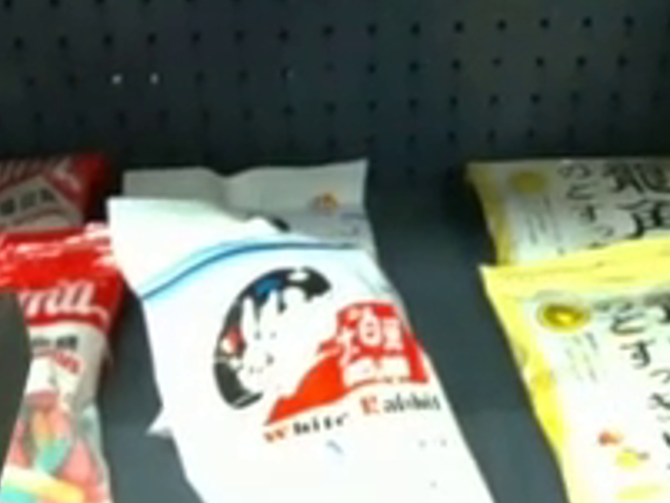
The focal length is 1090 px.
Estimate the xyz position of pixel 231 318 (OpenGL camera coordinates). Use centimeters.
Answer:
(-4.3, -3.0, -47.6)

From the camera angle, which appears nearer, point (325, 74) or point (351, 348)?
point (351, 348)

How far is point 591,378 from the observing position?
1.620 ft

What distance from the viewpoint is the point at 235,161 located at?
63.3 centimetres

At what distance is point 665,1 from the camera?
587 mm

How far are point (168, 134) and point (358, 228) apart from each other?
0.120 m

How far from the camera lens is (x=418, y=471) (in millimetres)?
440

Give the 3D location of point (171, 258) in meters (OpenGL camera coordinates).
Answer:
(-0.070, -0.004, -0.487)

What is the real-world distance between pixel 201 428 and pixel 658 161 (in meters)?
0.311

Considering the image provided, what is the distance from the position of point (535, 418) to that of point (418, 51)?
0.698 ft

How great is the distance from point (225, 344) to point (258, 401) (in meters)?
0.029

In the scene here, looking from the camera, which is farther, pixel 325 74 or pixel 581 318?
pixel 325 74

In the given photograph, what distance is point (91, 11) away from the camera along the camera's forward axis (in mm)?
578

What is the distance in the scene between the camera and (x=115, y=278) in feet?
1.739

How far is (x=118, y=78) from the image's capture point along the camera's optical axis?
0.602 m

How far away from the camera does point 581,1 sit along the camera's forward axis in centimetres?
58.5

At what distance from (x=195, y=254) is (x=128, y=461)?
95mm

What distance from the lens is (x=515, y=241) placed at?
57.4 cm

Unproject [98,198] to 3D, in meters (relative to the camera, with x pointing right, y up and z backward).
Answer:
(-0.129, 0.028, -0.622)

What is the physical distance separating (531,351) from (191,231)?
0.547ft
